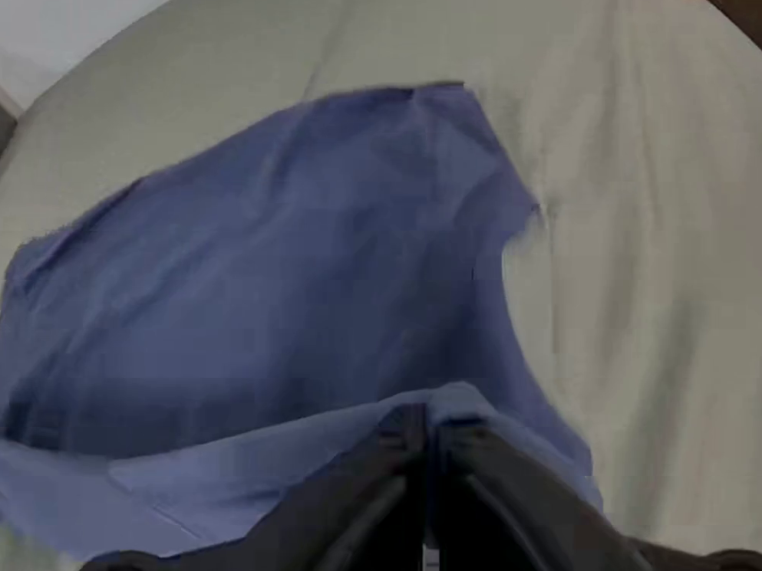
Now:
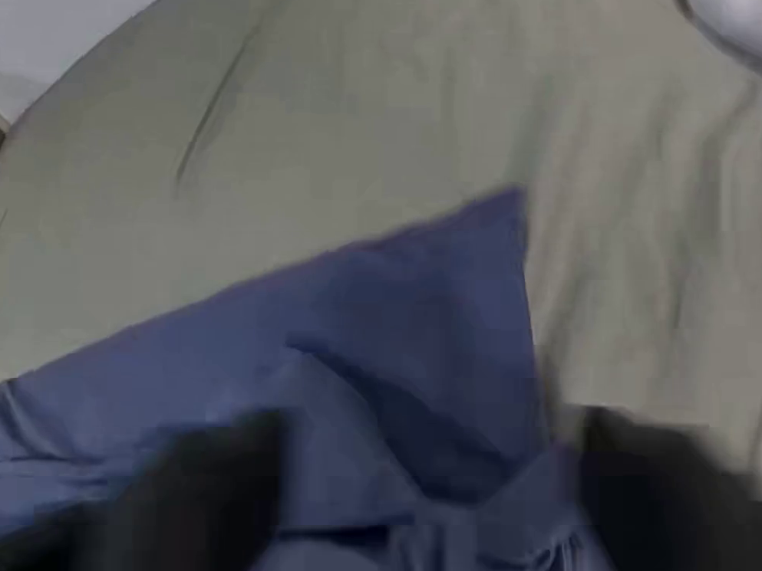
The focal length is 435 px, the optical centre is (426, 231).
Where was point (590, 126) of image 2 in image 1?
[706, 375]
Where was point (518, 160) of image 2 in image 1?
[631, 412]
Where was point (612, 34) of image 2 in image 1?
[739, 231]
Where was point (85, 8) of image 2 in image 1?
out of view
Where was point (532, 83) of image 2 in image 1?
[653, 300]
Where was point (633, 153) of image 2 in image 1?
[739, 416]
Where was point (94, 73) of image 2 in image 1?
[113, 80]
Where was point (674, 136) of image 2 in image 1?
out of view
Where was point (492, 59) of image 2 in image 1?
[610, 249]
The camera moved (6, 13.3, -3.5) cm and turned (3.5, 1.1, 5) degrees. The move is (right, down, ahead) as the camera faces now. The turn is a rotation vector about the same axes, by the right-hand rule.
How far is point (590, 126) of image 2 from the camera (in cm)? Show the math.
Match in image 1: (706, 375)
Lens distortion: too large to triangulate
Depth: about 22.5 cm
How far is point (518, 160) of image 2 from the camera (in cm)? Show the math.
Match in image 1: (631, 412)
Lens distortion: too large to triangulate
Depth: about 22.6 cm
